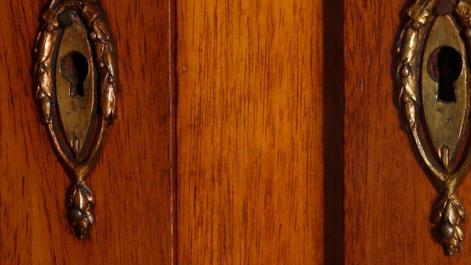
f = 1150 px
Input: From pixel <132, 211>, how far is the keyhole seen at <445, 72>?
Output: 10.2 cm.
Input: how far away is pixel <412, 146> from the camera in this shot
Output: 32.8 cm.
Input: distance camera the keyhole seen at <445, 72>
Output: 33.0 cm.
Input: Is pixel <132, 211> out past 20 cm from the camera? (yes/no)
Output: Yes.
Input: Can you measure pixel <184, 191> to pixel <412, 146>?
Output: 7.0 cm.
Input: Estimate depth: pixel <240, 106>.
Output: 34.2 cm.
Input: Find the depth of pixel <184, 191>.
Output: 34.4 cm.
